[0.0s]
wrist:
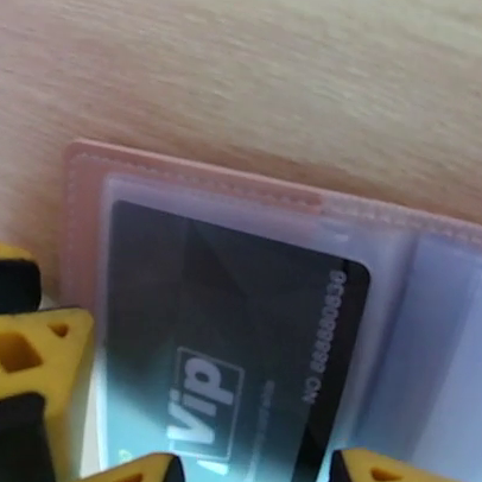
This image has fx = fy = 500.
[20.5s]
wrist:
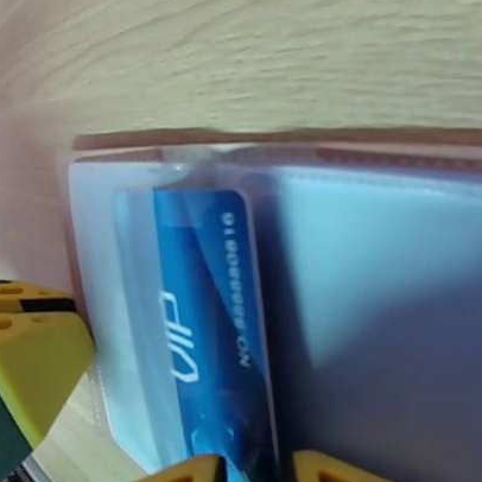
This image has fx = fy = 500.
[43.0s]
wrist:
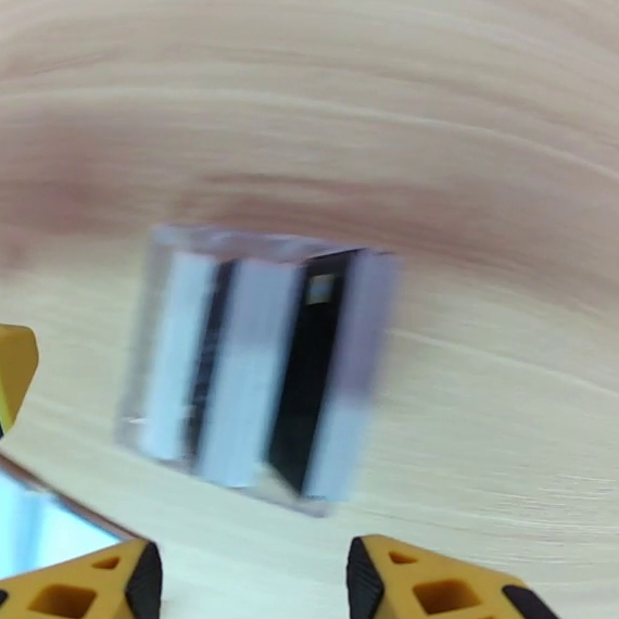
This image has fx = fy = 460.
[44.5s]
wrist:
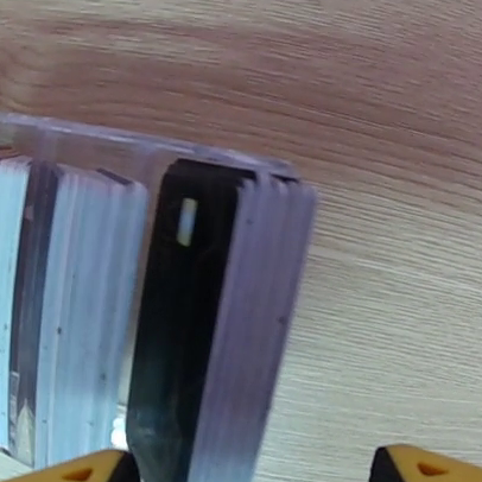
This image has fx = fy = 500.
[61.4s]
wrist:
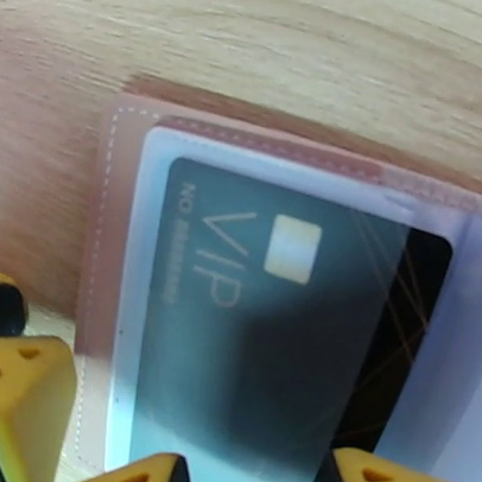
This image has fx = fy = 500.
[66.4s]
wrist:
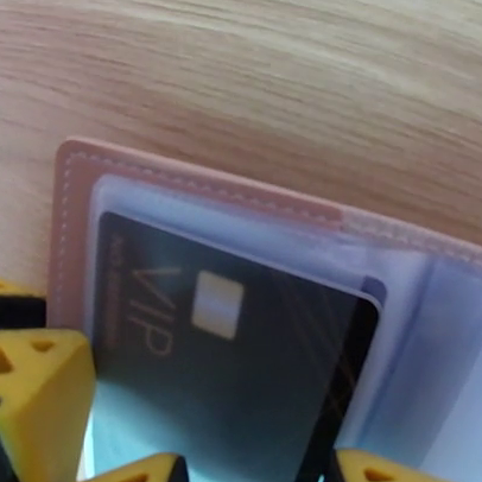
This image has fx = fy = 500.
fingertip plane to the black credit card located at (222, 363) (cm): 1.3
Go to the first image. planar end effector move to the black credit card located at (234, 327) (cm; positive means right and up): -0.5, +2.1
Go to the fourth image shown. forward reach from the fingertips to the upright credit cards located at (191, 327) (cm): 2.4
